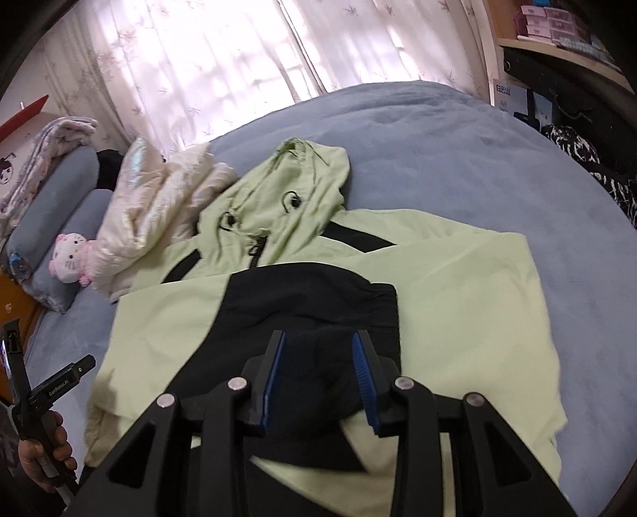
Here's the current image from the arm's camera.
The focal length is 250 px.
nearest to cam (the pale green hooded jacket located at (458, 286)|the spot at (424, 191)): The pale green hooded jacket located at (458, 286)
range delta the spot at (439, 284) minus the spot at (296, 471): 7 cm
